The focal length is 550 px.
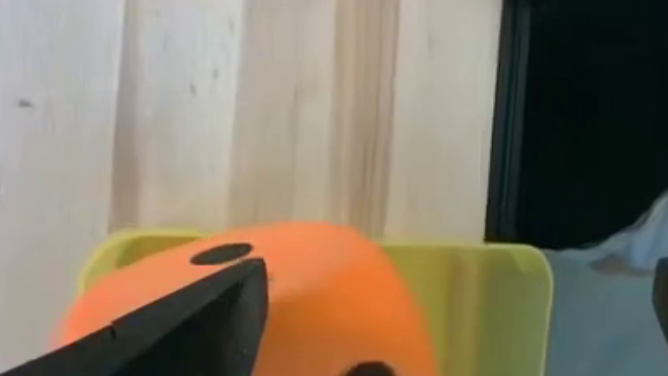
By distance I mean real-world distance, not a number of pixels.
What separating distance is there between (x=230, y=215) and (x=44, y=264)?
7.2cm

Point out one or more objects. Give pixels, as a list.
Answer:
- orange die (277, 363)

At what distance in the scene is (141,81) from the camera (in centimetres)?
23.7

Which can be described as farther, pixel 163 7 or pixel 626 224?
pixel 626 224

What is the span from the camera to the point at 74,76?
0.751 ft

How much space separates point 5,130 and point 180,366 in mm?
182

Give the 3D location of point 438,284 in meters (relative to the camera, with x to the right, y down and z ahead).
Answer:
(0.057, 0.052, 0.287)

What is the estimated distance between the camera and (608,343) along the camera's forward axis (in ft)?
4.81

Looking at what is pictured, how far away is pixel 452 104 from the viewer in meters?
0.29

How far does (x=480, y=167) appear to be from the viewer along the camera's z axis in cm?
29.7

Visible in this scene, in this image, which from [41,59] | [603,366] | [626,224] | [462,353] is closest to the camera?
[41,59]

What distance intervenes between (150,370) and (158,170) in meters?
0.18

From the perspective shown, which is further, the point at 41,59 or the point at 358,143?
the point at 358,143

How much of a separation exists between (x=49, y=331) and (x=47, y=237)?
0.04m

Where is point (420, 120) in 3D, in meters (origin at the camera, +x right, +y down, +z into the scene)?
(0.046, -0.036, 0.282)

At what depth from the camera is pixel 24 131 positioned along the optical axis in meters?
0.23

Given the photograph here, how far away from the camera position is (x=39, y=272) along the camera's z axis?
22.9 cm

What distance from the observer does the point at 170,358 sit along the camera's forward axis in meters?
0.08
